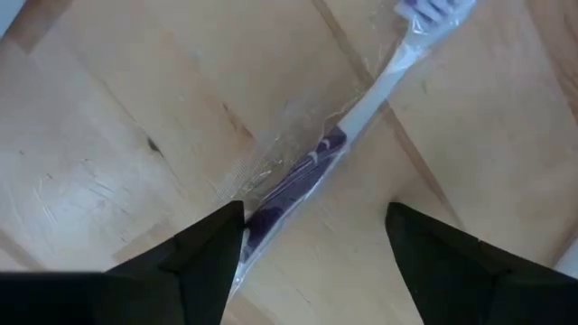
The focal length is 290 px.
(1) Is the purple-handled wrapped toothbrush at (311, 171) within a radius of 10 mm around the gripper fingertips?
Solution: No
